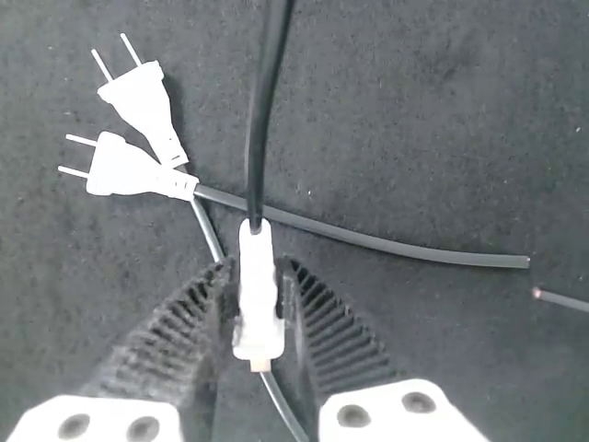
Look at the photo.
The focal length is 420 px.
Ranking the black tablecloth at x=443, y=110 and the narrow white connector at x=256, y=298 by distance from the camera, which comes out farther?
the black tablecloth
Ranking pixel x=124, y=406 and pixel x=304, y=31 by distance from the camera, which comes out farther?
pixel x=304, y=31
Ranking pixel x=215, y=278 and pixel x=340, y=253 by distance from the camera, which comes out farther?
pixel x=340, y=253
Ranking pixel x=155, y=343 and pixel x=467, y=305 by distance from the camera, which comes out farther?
pixel x=467, y=305
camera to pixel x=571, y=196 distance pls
approximately 6.4 inches
